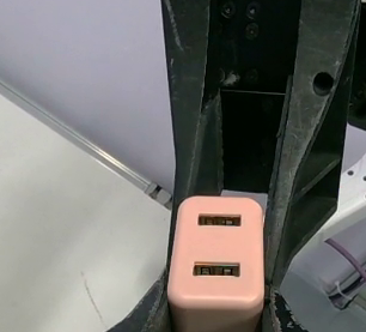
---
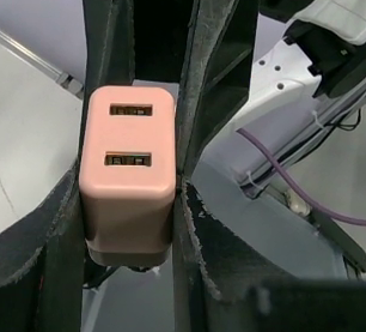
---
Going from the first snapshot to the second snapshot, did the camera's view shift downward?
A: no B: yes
B
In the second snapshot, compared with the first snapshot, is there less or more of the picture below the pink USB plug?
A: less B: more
B
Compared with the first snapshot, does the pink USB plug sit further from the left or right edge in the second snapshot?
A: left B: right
B
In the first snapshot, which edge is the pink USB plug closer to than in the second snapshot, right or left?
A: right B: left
A
